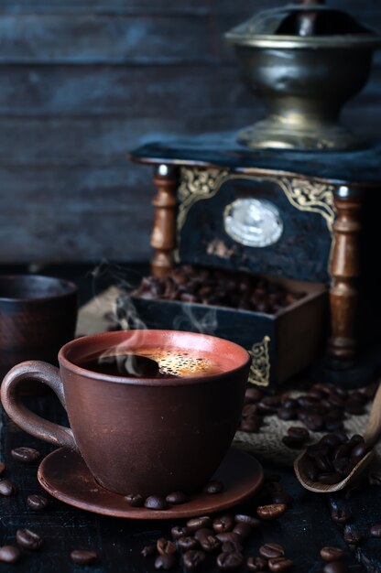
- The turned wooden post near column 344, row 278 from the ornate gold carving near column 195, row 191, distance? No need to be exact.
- 13 centimeters
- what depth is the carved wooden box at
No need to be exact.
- 90 centimeters
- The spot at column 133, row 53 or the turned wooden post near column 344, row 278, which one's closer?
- the turned wooden post near column 344, row 278
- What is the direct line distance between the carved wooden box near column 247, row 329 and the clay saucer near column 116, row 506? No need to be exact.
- 22 centimeters
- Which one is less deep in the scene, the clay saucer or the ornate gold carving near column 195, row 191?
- the clay saucer
